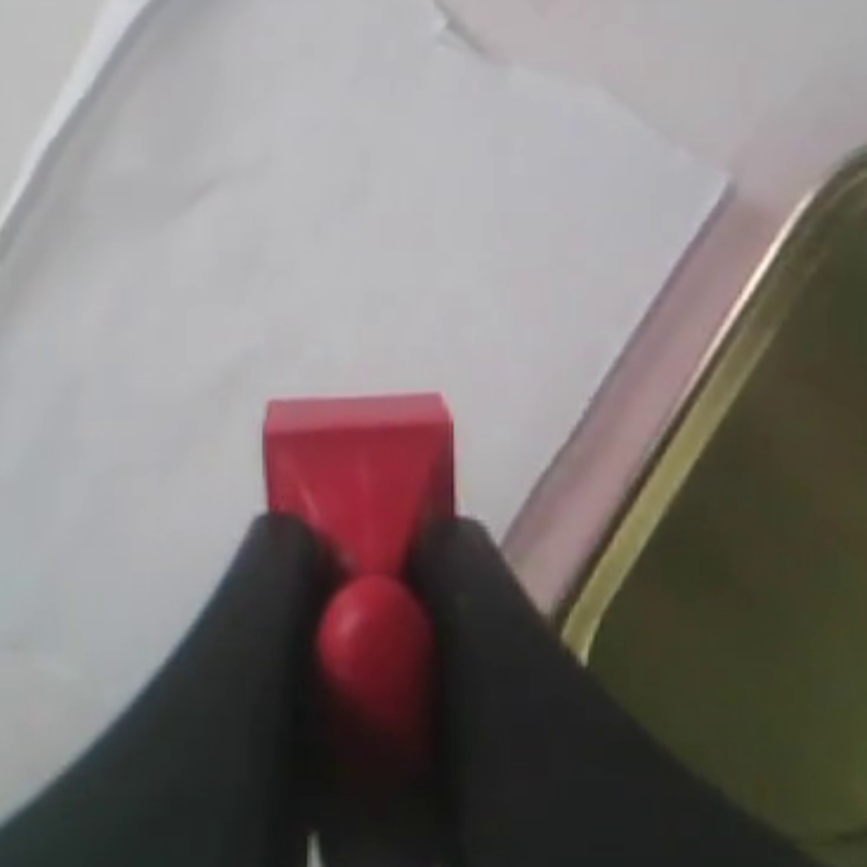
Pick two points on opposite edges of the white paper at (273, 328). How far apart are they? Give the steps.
Actual size ≈ 14.1 cm
Edge pixels: (66, 672), (453, 31)
Size in the image = √((453 - 66)² + (672 - 31)²) = 749 px
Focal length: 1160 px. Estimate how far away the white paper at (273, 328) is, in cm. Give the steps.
Depth = focal length × actual size / size in the image = 1160 × 14.1 / 749 = 21.8 cm
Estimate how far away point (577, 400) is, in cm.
21.2
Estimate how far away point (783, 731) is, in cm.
21.3
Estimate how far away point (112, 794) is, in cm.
7.4
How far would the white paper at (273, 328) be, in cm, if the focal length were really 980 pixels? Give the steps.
Depth = focal length × actual size / size in the image = 980 × 14.1 / 749 = 18.4 cm
